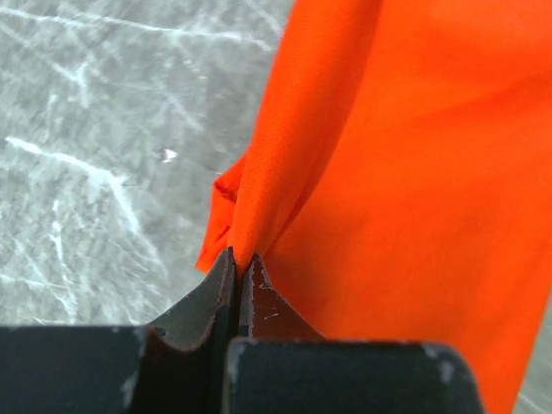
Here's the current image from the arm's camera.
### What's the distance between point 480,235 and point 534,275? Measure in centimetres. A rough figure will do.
Estimated: 3 centimetres.

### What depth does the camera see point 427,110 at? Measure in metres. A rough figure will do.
It's about 0.21 metres away.

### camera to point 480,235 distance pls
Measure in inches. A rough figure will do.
Maybe 8 inches.

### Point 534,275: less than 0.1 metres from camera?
No

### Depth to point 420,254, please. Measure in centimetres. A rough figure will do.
The depth is 21 centimetres.

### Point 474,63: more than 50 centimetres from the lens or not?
No

